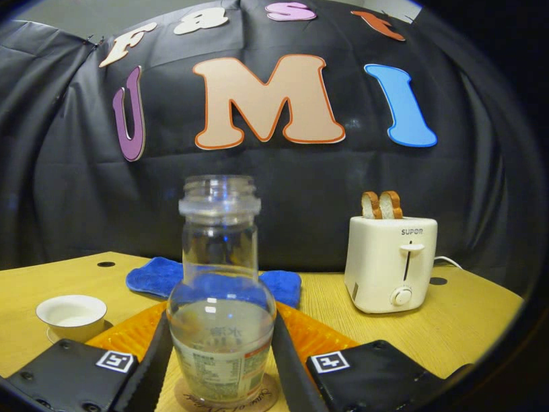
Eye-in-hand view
- Estimate the true distance between the surface at (284, 336) and the bottle at pixel (220, 314). Measure in cm.
- Somewhere around 4.0cm.
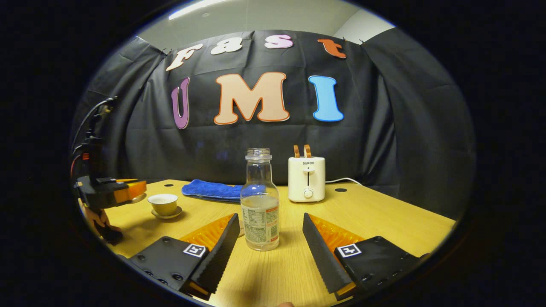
- Estimate the true distance between the teacup at pixel (162, 204) and the surface at (169, 93). Measure in cm.
- Somewhere around 89.0cm.
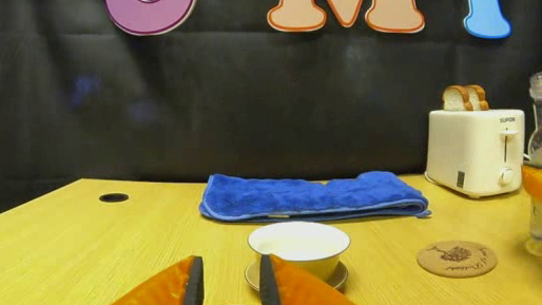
- Estimate the true distance between the white toaster at pixel (473, 151) and the open pale teacup at pixel (298, 244). Measure in cm.
- Somewhere around 38.5cm.
